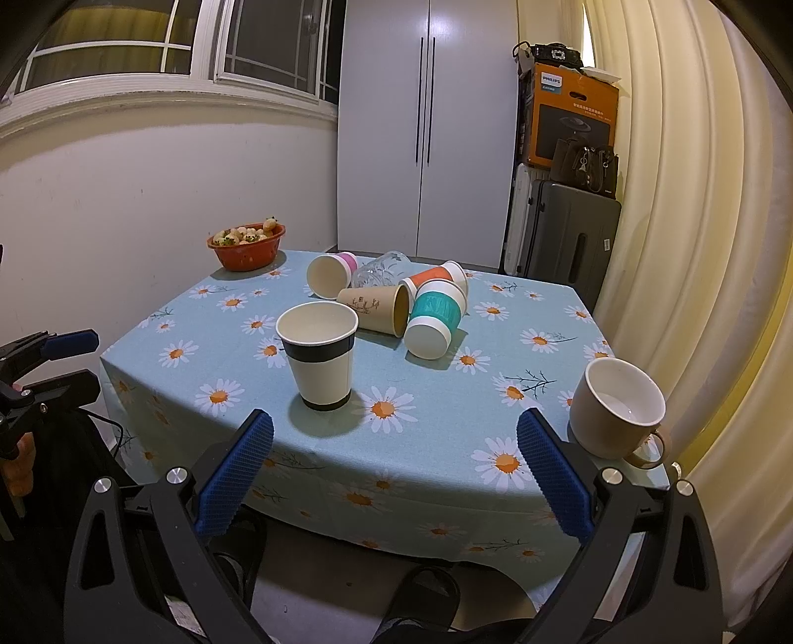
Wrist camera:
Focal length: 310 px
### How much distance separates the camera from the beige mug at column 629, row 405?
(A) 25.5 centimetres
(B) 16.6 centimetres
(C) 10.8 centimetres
(A)

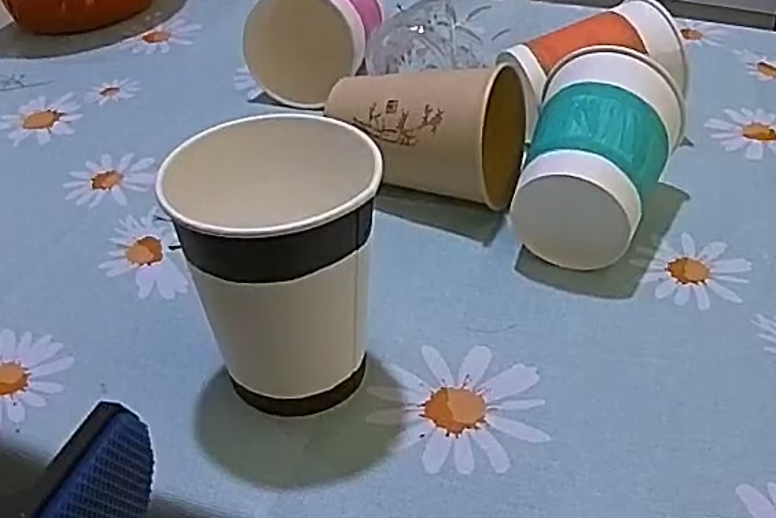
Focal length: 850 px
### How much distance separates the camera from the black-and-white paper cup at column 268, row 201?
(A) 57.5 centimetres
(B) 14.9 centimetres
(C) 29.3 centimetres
(C)

